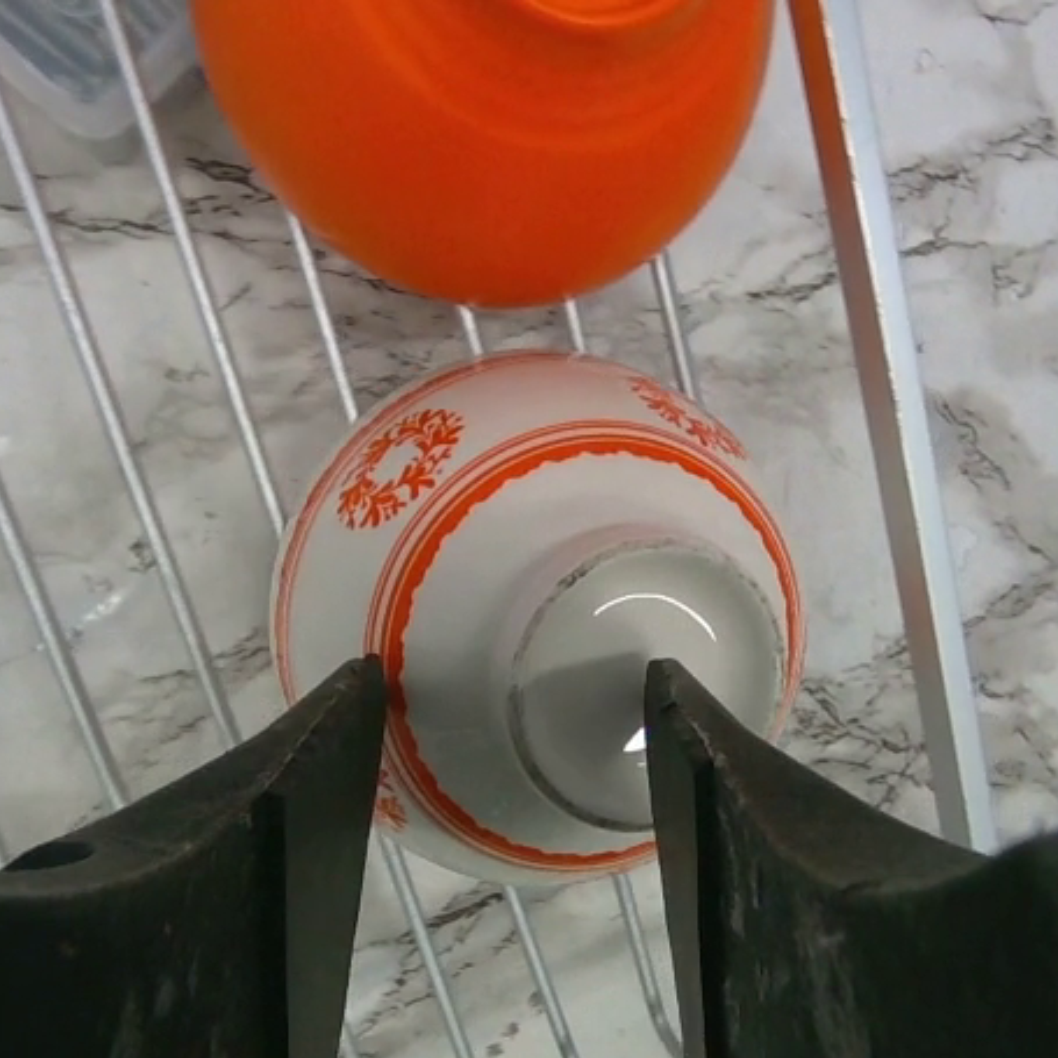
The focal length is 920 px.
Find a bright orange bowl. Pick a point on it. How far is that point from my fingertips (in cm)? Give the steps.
Where the fingertips would meet: at (520, 684), depth ≈ 14.9 cm
Bright orange bowl: at (498, 152), depth ≈ 14.5 cm
Forward = object depth − fingertip depth = 14.5 − 14.9 = -0.4 cm
Right of the fingertips ≈ -0.3 cm
Down from the fingertips ≈ -8.5 cm
Distance = √(forward² + right² + down²) = √((-0.4)² + (-0.3)² + (-8.5)²) = 8.5 cm
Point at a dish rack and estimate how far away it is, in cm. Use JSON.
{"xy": [831, 45], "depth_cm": 15.1}
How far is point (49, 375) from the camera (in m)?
0.207
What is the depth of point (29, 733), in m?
0.214
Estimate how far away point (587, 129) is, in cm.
14.5
